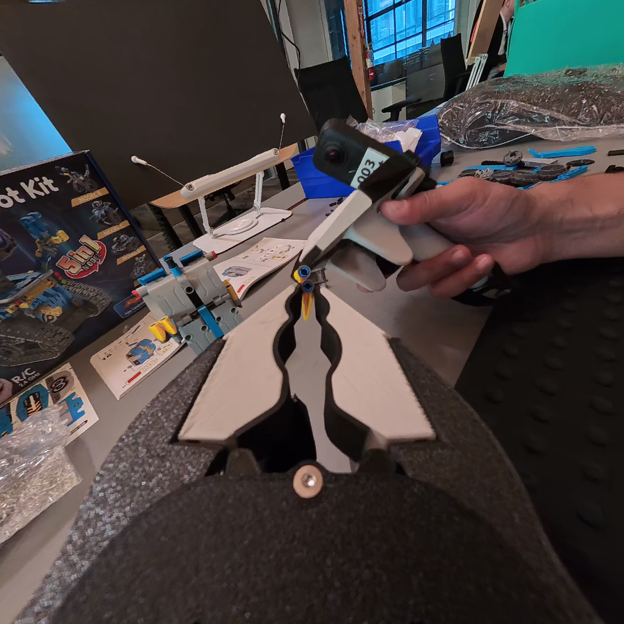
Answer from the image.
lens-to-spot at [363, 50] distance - 3.506 meters
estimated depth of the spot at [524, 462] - 0.142 meters
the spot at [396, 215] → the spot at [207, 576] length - 0.188 meters
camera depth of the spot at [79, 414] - 0.289 meters
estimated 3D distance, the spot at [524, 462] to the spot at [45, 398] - 0.483 meters
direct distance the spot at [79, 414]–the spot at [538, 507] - 0.400 meters
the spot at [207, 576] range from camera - 0.040 meters
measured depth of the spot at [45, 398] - 0.325 meters
